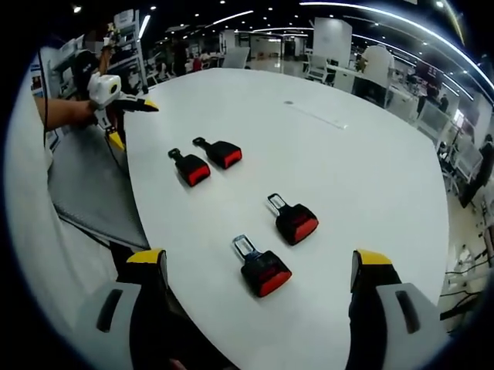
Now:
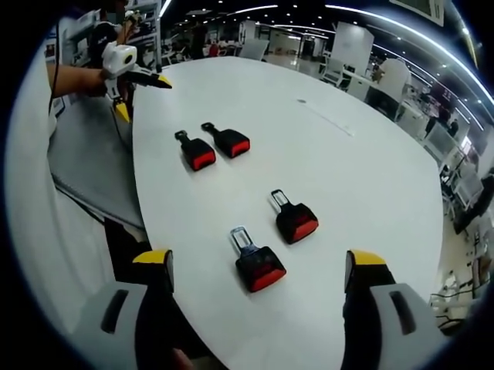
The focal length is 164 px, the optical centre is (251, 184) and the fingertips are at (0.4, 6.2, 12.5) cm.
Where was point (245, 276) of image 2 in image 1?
[251, 282]
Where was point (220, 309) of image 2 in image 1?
[231, 317]
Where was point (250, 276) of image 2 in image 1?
[256, 281]
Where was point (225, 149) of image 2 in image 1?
[218, 161]
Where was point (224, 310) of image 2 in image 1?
[235, 317]
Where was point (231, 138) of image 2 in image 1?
[223, 149]
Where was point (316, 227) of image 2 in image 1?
[316, 225]
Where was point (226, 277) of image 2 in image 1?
[233, 285]
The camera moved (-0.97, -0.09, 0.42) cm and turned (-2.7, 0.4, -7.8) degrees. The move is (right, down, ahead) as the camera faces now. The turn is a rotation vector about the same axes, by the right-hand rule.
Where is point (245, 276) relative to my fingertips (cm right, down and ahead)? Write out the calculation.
Match in image 1: (251, 282)
Lens distortion: too large to triangulate
Depth ≈ 17.1 cm
Right of the camera ≈ -0.7 cm
Down from the camera ≈ 10.8 cm
From the fingertips = (right, down, depth) − fingertips = (-0.7, 10.8, 17.1) − (0.4, 6.2, 12.5) = (-1.1, 4.6, 4.6) cm
If I closed now, would that point be between the fingertips? no
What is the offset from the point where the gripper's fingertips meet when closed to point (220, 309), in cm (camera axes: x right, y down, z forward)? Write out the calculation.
Match in image 1: (231, 317)
Lens distortion: too large to triangulate
Depth ≈ 15.0 cm
Right of the camera ≈ -3.7 cm
Down from the camera ≈ 14.8 cm
From the fingertips = (right, down, depth) − fingertips = (-3.7, 14.8, 15.0) − (0.4, 6.2, 12.5) = (-4.1, 8.6, 2.5) cm
If I closed now, would that point be between the fingertips? no
